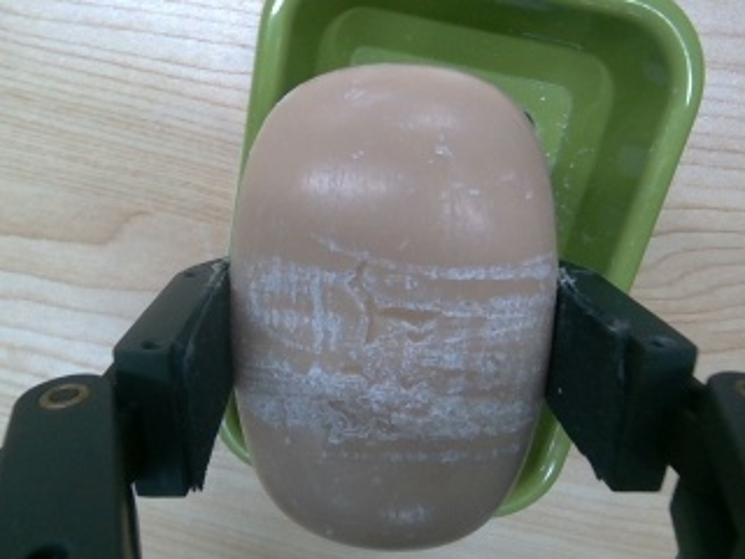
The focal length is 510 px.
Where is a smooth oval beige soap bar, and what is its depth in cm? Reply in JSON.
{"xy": [392, 243], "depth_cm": 7.1}
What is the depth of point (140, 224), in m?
0.154
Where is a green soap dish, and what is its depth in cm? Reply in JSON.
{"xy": [594, 61], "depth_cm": 11.9}
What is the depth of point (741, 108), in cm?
13.4
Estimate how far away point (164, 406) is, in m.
0.067
